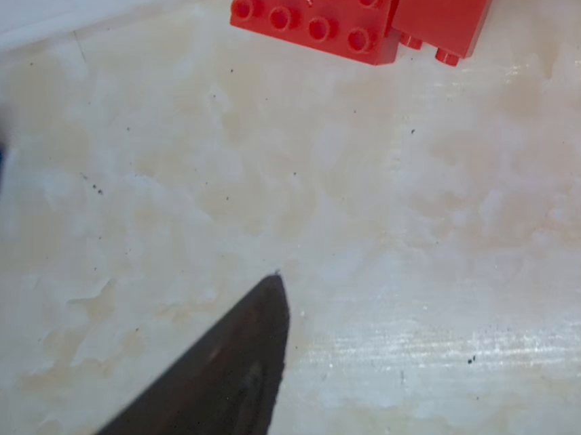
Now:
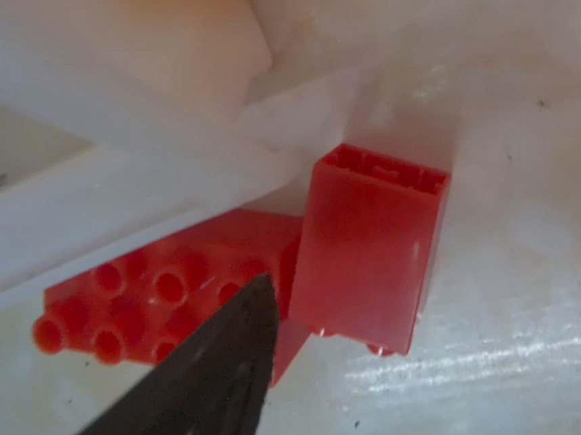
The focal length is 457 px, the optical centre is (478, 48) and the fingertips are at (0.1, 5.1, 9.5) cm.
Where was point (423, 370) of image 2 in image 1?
[468, 87]
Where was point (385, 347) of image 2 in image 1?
[451, 52]
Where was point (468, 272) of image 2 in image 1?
[505, 32]
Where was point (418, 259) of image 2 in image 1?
out of view
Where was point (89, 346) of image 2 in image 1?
[266, 17]
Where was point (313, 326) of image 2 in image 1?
[405, 35]
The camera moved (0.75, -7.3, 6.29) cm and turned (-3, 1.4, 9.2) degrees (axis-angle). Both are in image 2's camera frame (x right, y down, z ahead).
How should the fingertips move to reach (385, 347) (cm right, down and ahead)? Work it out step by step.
Match in image 1: (451, 52)
Lens distortion: small
Without the rotation = (451, 52) rotated by (3, -1.4, -9.2) degrees = (439, 33)
Shift in y = 33 - 347 = -314 px
Pixels from centre = 33 - 48 = -15 px
Depth = (focal length * move down - pixels from centre * move ahead) / shift = (457 * (-7.3) - (-15) * 6.29) / (-314) = (-3336.1 - (-94.35)) / (-314) = -3241.75 / (-314) = 10.3 cm
Right of the camera ≈ -2.1 cm
Down from the camera ≈ 6.3 cm
From the fingertips = (right, down, depth) - fingertips = (-2.1, 6.3, 10.3) - (0.1, 5.1, 9.5) = (-2.2, 1.2, 0.8) cm
Between the fingers? maybe
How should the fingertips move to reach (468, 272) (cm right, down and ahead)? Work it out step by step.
Match in image 1: (505, 32)
Lens distortion: small
Without the rotation = (505, 32) rotated by (3, -1.4, -9.2) degrees = (489, 5)
Shift in y = 5 - 272 = -267 px
Pixels from centre = 5 - 48 = -43 px
Depth = (focal length * move down - pixels from centre * move ahead) / shift = (457 * (-7.3) - (-43) * 6.29) / (-267) = (-3336.1 - (-270.47)) / (-267) = -3065.63 / (-267) = 11.5 cm
Right of the camera ≈ -0.3 cm
Down from the camera ≈ 5.3 cm
From the fingertips = (right, down, depth) - fingertips = (-0.3, 5.3, 11.5) - (0.1, 5.1, 9.5) = (-0.4, 0.2, 2.0) cm
Between the fingers? no
